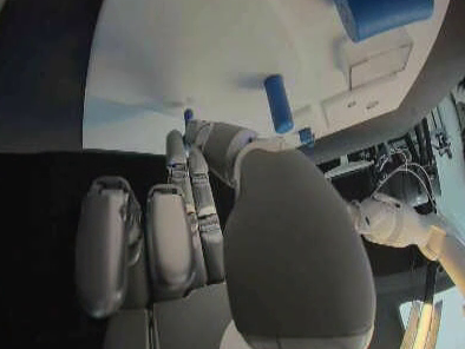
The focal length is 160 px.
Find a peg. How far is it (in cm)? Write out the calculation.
Pixel: (277, 101)
Edge pixels: (271, 74), (286, 133)
Apparent span = √((286 - 271)² + (133 - 74)²) = 61 px
Physical span ≈ 4.2 cm
Distance from the camera = focal length × physical span / apparent span = 160 × 4.2 / 61 = 11.0 cm
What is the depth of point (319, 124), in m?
0.238
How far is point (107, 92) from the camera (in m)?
0.089
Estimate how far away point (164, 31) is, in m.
0.067
